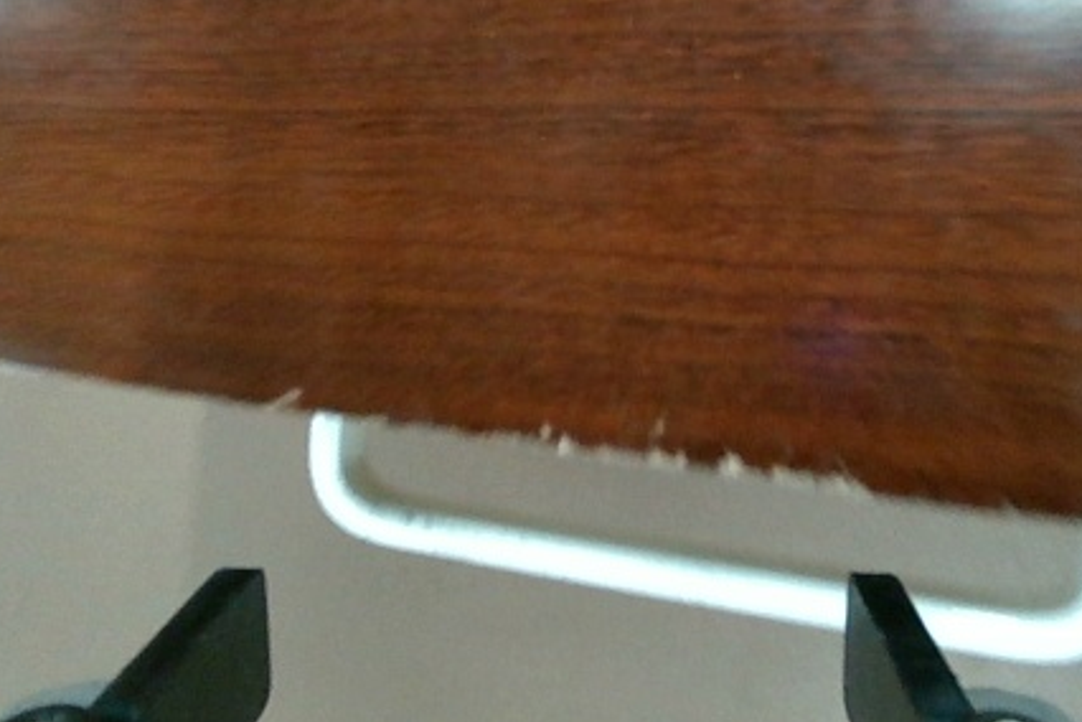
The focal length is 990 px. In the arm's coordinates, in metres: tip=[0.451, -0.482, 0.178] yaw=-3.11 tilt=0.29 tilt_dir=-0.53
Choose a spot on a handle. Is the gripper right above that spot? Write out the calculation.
Handle: at (1070, 634)
Where the gripper would land: (645, 536)
Error right in the image ≈ 0.087 m
Error up in the image ≈ -0.009 m
Image right, in the arm's axes = (cos(yaw), sin(yaw)) = (cos(-3.11), sin(-3.11)) = (-1.000, -0.032)
Image up, in the arm's axes = (-sin(yaw), cos(yaw)) = (0.032, -1.000)
Move = error right · image right + error up · image up = 0.087 · (-1.000, -0.032) + (-0.009) · (0.032, -1.000) = (-0.087, 0.006) m
Target = tip + move = (0.451, -0.482) + (-0.087, 0.006) = (0.364, -0.476) m
Distance to move = √((-0.087)² + 0.006²) = 0.087 m
Lined up (within 0.02 m)? 0.087 ≥ 0.02, so no
